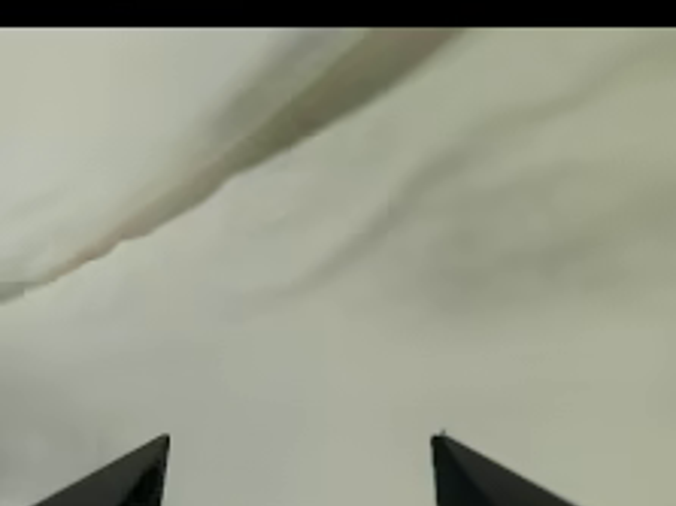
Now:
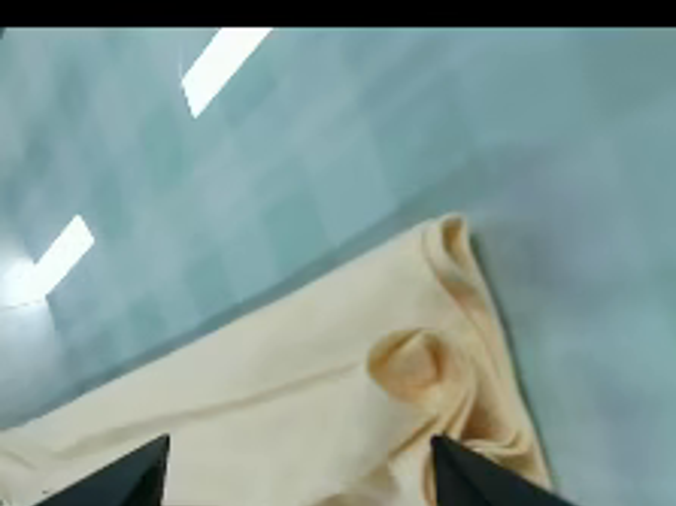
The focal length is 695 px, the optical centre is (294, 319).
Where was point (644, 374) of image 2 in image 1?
out of view
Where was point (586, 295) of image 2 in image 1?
out of view
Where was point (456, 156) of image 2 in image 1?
out of view
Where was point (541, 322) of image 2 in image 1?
out of view
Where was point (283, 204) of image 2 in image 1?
out of view
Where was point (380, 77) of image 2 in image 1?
out of view
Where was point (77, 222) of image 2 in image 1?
out of view
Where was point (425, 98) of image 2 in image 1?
out of view
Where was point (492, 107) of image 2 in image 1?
out of view
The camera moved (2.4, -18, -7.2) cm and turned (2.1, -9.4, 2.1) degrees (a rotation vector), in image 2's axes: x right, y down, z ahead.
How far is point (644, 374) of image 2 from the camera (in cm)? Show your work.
Match in image 1: out of view, so can't triangulate
Depth by eye ≈ 20.0 cm
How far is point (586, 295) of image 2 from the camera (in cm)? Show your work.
Match in image 1: out of view, so can't triangulate
Depth by eye ≈ 20.6 cm
